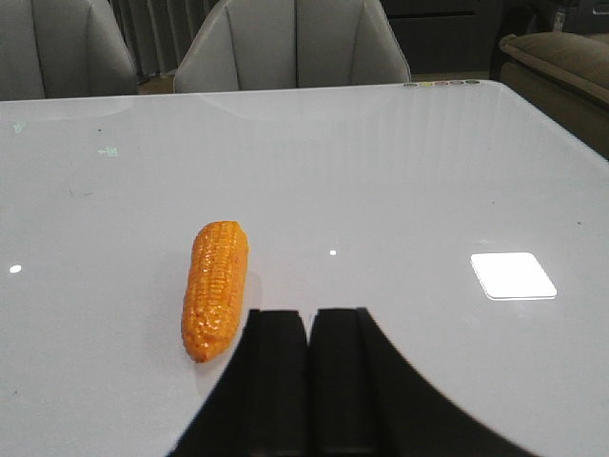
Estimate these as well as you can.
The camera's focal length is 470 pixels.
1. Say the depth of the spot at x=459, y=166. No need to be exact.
Roughly 22 inches
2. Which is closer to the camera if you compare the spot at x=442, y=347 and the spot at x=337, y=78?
The spot at x=442, y=347
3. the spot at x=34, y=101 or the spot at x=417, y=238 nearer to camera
The spot at x=417, y=238
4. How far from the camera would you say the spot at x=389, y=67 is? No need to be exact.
Roughly 35 inches
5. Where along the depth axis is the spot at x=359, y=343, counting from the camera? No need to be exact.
Roughly 4 inches
